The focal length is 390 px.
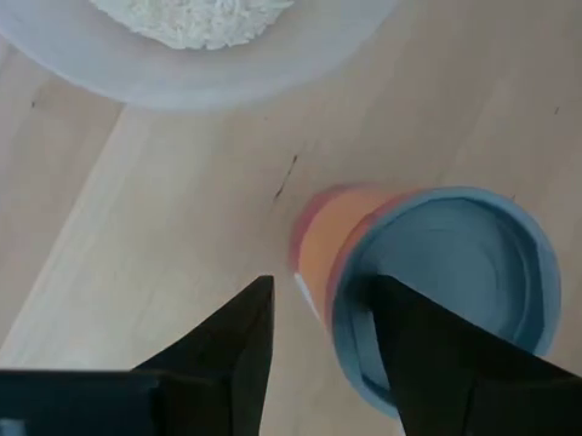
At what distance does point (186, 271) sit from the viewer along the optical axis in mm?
174

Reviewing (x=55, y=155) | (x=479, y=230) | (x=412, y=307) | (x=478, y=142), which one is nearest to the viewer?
(x=412, y=307)

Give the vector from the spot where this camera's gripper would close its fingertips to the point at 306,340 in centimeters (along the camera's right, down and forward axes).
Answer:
(-0.2, 3.9, 7.8)

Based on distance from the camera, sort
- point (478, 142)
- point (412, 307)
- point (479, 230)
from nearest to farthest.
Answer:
point (412, 307), point (479, 230), point (478, 142)

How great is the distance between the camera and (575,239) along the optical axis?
0.20 metres

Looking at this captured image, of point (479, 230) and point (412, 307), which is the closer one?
point (412, 307)

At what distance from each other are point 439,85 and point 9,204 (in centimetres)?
19.4

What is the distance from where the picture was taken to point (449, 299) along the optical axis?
11.2 cm

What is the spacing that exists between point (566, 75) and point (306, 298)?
0.541 ft

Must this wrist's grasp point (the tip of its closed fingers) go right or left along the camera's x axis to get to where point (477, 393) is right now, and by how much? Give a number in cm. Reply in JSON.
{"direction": "right", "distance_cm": 1.9}

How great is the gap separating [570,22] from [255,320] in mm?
210

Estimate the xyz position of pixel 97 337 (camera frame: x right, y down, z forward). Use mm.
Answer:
(-86, 53, 172)

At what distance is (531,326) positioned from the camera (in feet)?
0.36

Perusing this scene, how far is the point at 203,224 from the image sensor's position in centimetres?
17.3

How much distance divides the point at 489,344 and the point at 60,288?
0.17 meters

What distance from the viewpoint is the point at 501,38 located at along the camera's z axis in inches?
7.18

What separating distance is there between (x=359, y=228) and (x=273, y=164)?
0.260 ft

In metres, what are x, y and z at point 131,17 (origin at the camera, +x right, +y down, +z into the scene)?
(-0.061, -0.077, 0.150)

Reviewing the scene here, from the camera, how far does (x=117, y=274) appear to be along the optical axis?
0.17m

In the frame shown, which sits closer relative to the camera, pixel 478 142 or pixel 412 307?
pixel 412 307

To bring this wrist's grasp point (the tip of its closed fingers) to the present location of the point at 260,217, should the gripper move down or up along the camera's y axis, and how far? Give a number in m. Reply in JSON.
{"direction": "up", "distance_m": 0.020}

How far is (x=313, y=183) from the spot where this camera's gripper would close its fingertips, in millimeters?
77

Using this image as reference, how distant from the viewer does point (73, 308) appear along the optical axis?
0.17 metres

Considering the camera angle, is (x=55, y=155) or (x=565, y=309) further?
(x=565, y=309)

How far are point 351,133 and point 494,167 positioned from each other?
0.07m

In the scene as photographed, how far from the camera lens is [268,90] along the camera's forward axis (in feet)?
0.56

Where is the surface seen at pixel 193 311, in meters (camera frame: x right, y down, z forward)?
(-0.044, 0.043, 0.177)
